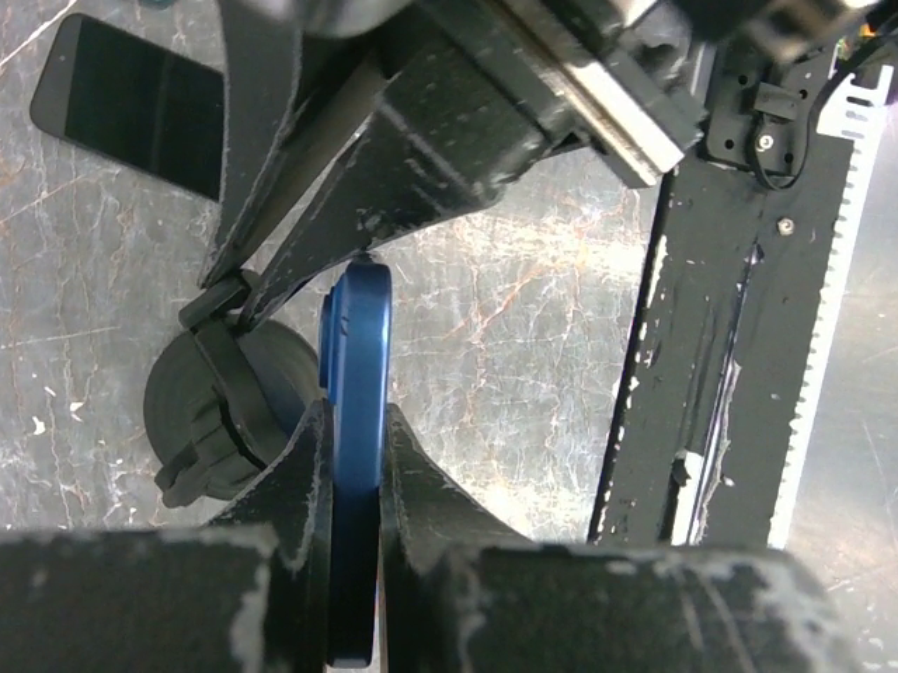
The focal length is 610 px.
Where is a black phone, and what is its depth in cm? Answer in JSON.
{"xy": [128, 98], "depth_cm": 34.8}
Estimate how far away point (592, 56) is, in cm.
8.7
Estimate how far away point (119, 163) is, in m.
0.356
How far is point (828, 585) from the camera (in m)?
0.401
